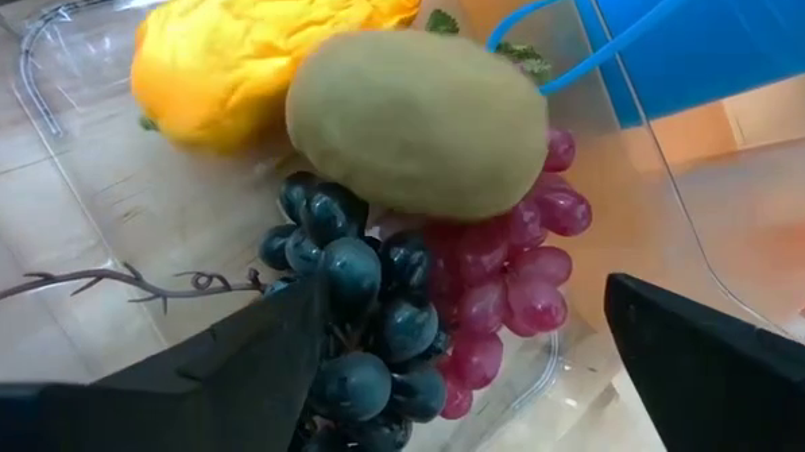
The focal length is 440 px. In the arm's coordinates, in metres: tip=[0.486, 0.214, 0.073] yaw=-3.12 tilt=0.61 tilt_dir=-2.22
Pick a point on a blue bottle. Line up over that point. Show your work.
Blue bottle: at (724, 34)
Spot straight below the gripper: (438, 285)
Gap right in the picture: about 0.071 m
Gap up in the picture: about 0.071 m
Picture right, in the arm's axes = (cos(yaw), sin(yaw)) = (cos(-3.12), sin(-3.12)) = (-1.000, -0.022)
Picture up, in the arm's axes = (-sin(yaw), cos(yaw)) = (0.022, -1.000)
Move = gap right * picture right + gap up * picture up = 0.071 * (-1.000, -0.022) + 0.071 * (0.022, -1.000) = (-0.069, -0.073) m
New position = tip + move = (0.486, 0.214) + (-0.069, -0.073) = (0.417, 0.141) m
Length of the move = sqrt((-0.069)^2 + (-0.073)^2) = 0.100 m
Lined up before moving (within 0.02 m)? 0.100 >= 0.02, so no
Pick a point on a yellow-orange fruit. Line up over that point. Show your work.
Yellow-orange fruit: at (264, 41)
Spot straight below the gripper: (438, 285)
Gap right in the picture: about -0.049 m
Gap up in the picture: about 0.070 m
Picture right, in the arm's axes = (cos(yaw), sin(yaw)) = (cos(-3.12), sin(-3.12)) = (-1.000, -0.022)
Picture up, in the arm's axes = (-sin(yaw), cos(yaw)) = (0.022, -1.000)
Move = gap right * picture right + gap up * picture up = -0.049 * (-1.000, -0.022) + 0.070 * (0.022, -1.000) = (0.051, -0.069) m
New position = tip + move = (0.486, 0.214) + (0.051, -0.069) = (0.537, 0.145) m
Length of the move = sqrt(0.051^2 + (-0.069)^2) = 0.086 m
Lined up before moving (within 0.02 m)? 0.086 >= 0.02, so no
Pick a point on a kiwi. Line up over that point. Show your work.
Kiwi: at (415, 120)
Spot straight below the gripper: (438, 285)
Gap right in the picture: about -0.015 m
Gap up in the picture: about 0.041 m
Picture right, in the arm's axes = (cos(yaw), sin(yaw)) = (cos(-3.12), sin(-3.12)) = (-1.000, -0.022)
Picture up, in the arm's axes = (-sin(yaw), cos(yaw)) = (0.022, -1.000)
Move = gap right * picture right + gap up * picture up = -0.015 * (-1.000, -0.022) + 0.041 * (0.022, -1.000) = (0.016, -0.041) m
New position = tip + move = (0.486, 0.214) + (0.016, -0.041) = (0.502, 0.173) m
Length of the move = sqrt(0.016^2 + (-0.041)^2) = 0.044 m
Lined up before moving (within 0.02 m)? 0.044 >= 0.02, so no
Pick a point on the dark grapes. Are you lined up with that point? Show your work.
Dark grapes: at (353, 319)
Spot straight below the gripper: (438, 285)
Gap right in the picture: about -0.025 m
Gap up in the picture: about -0.007 m
Picture right, in the arm's axes = (cos(yaw), sin(yaw)) = (cos(-3.12), sin(-3.12)) = (-1.000, -0.022)
Picture up, in the arm's axes = (-sin(yaw), cos(yaw)) = (0.022, -1.000)
Move = gap right * picture right + gap up * picture up = -0.025 * (-1.000, -0.022) + (-0.007) * (0.022, -1.000) = (0.025, 0.008) m
New position = tip + move = (0.486, 0.214) + (0.025, 0.008) = (0.511, 0.222) m
Length of the move = sqrt(0.025^2 + 0.008^2) = 0.026 m
Lined up (within 0.02 m)? 0.026 >= 0.02, so no
